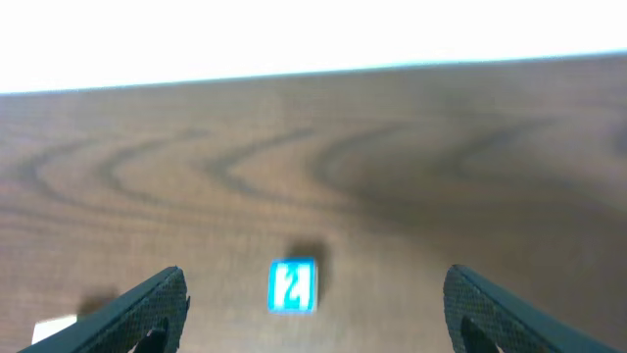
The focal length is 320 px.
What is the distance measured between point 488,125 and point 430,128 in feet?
0.157

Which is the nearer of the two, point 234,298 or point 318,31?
point 234,298

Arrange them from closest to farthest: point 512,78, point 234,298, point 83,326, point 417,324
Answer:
point 83,326, point 417,324, point 234,298, point 512,78

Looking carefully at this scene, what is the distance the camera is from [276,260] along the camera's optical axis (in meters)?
0.245

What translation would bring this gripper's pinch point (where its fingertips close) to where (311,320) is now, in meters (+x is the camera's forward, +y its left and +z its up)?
(0.131, 0.000, -0.068)

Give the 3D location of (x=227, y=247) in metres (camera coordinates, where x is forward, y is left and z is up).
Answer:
(0.254, 0.066, -0.058)

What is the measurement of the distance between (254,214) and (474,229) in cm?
17.1

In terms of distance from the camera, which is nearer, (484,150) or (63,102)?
(484,150)

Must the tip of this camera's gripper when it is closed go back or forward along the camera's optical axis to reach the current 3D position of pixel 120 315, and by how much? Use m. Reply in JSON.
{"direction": "back", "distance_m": 0.026}

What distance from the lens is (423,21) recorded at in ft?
0.916

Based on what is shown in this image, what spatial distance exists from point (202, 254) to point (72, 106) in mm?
229

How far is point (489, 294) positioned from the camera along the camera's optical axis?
7.1 cm

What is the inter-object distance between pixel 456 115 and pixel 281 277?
199 millimetres

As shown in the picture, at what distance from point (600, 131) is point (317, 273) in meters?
0.253

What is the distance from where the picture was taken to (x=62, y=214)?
0.284 m

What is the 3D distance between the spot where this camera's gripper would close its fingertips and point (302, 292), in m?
0.121

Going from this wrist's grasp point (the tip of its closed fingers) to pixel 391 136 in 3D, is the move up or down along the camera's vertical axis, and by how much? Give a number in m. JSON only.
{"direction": "up", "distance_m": 0.068}

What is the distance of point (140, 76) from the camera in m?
0.334

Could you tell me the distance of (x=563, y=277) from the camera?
8.54 inches

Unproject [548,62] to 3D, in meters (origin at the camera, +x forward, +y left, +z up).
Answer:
(0.286, -0.216, 0.103)

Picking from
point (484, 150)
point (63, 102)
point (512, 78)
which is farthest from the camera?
point (63, 102)

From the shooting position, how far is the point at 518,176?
248mm

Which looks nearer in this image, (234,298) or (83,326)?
(83,326)

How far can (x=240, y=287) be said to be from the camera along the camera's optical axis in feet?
0.788

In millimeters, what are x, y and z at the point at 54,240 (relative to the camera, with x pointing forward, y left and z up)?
(275, 224, -57)

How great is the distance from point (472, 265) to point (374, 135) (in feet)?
0.415

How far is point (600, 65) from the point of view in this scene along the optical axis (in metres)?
0.278
